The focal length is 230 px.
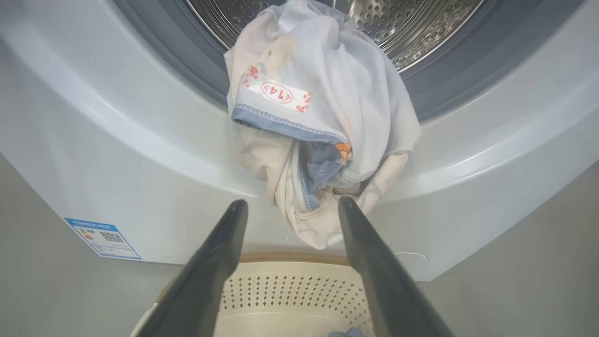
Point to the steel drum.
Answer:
(420,28)

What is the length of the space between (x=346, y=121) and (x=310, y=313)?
0.336 meters

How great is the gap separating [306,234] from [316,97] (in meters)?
0.101

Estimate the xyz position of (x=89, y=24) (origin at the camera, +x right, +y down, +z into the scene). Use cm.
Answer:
(-14.2, -9.5, 14.9)

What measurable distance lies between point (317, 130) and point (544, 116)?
0.213m

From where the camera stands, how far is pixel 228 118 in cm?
20.0

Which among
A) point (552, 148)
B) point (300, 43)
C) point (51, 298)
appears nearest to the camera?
point (300, 43)

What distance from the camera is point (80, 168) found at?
0.210m

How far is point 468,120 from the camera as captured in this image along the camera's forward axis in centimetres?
20.3

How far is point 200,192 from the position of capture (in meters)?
0.232

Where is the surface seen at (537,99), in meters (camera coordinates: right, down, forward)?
(0.203, -0.053, 0.185)

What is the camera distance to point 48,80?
157 millimetres

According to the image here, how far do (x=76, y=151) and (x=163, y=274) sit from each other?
24.9 cm

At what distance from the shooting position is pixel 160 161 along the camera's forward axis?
20.6 cm

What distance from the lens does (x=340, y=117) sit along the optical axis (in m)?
0.136

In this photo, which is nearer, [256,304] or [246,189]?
[246,189]

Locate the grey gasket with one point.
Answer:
(187, 65)

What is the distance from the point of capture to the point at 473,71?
7.15 inches

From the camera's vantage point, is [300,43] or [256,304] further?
[256,304]
